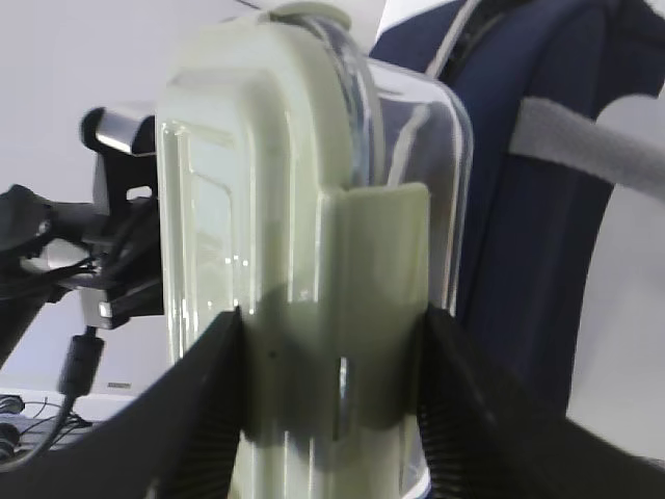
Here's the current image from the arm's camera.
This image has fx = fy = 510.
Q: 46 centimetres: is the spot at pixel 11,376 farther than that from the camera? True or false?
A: True.
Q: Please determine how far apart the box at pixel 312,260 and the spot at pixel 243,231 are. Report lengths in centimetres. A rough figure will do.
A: My estimate is 2 centimetres.
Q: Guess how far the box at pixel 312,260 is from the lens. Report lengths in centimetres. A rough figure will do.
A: It's roughly 9 centimetres from the lens.
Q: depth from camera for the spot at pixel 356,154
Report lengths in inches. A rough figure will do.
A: It's roughly 4 inches from the lens.
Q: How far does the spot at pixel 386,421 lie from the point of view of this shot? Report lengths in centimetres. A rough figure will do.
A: That's 10 centimetres.
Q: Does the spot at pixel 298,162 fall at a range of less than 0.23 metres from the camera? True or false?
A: True.
